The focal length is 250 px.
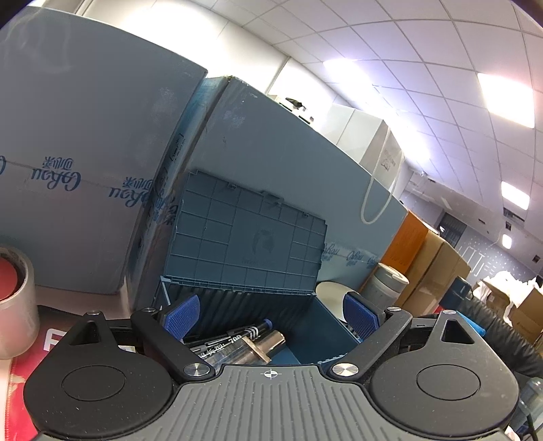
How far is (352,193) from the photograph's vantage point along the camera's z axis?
35.2 centimetres

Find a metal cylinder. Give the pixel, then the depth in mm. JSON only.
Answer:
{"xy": [268, 343], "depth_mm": 244}

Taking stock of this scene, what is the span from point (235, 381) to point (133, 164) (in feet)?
0.712

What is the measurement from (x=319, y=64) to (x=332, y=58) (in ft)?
1.500

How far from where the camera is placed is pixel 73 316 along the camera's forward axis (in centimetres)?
19.6

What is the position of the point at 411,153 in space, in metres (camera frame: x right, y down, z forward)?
(2.998, -1.726, 4.640)

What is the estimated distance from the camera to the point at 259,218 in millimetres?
267

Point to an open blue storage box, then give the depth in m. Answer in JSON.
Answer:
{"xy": [305, 326], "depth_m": 0.333}

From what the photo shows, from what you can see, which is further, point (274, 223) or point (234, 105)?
point (274, 223)

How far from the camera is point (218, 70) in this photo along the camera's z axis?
3152mm

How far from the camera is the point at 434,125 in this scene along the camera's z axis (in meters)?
2.961

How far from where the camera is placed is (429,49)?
1.537 meters

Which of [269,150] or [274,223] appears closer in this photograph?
[269,150]

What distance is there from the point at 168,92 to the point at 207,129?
0.174 ft

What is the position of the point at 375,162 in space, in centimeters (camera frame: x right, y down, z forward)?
(16.2, -11.1, 36.0)

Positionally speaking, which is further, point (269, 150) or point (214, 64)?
point (214, 64)

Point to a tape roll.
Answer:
(14, 299)

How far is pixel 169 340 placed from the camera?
7.5 cm

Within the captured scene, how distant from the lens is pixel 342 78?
3.390m

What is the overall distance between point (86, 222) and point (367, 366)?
0.260 meters
